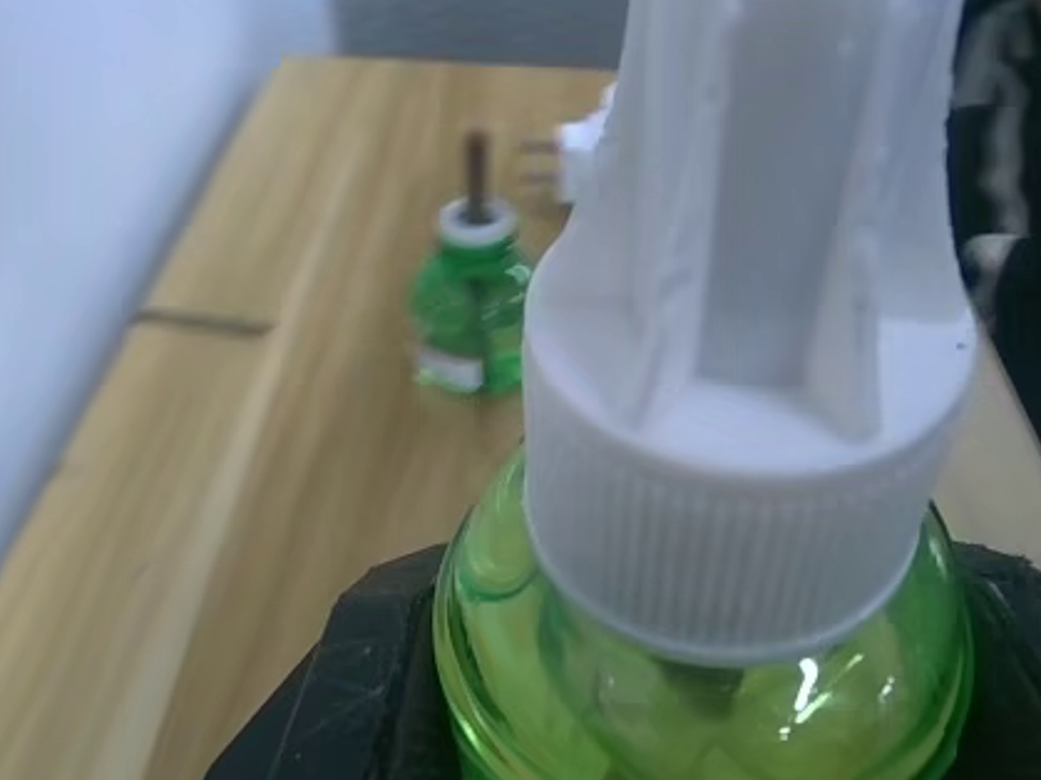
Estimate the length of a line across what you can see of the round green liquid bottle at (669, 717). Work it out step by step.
Physical span ≈ 3.7 cm
Opposite edges: (446, 686), (953, 757)
Span in the image = √((953 - 446)² + (757 - 686)²) = 512 px
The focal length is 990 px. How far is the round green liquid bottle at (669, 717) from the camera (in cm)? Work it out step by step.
Distance = focal length × physical span / span in the image = 990 × 3.7 / 512 = 7.2 cm
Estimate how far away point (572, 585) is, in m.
0.063
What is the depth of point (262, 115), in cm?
44.8
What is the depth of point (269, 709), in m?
0.067
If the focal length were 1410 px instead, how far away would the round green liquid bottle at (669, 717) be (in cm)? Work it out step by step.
Distance = focal length × physical span / span in the image = 1410 × 3.7 / 512 = 10.2 cm
